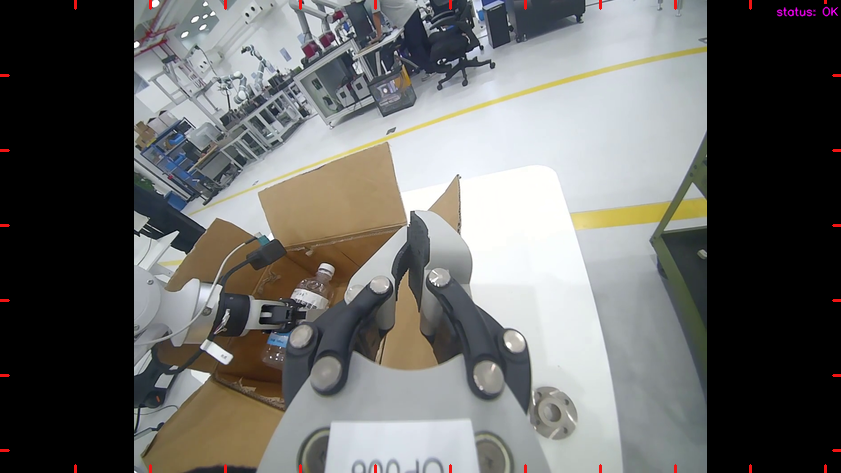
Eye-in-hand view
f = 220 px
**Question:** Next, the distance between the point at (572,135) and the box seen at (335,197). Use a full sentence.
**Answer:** In the real scene, the point at (572,135) and the box seen at (335,197) are separated by 1.577 m, point to point.

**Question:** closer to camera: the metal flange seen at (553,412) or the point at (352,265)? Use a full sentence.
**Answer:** The metal flange seen at (553,412) and the point at (352,265) differ in depth, and the closer of them is the metal flange seen at (553,412).

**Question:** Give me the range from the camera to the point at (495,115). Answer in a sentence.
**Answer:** The distance from the camera to the point at (495,115) comes out to 1.776 m.

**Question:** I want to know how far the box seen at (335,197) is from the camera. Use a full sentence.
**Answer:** Seen from the camera, the box seen at (335,197) lies at a depth of 0.348 m.

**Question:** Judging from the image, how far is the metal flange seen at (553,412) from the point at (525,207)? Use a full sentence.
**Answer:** Taking depth into account, the metal flange seen at (553,412) and the point at (525,207) are 0.330 m apart.

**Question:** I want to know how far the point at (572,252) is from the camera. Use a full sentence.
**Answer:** In camera coordinates, the point at (572,252) has a depth of 0.339 m.

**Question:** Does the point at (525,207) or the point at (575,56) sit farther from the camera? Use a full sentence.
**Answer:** Between the point at (525,207) and the point at (575,56), the more distant from the lens is the point at (575,56).

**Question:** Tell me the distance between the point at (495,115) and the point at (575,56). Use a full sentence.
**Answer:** The distance of the point at (495,115) from the point at (575,56) is about 1.084 m.

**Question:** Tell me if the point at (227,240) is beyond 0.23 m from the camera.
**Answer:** yep

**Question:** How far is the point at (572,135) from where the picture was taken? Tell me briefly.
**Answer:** The point at (572,135) sits 1.295 m from the camera.

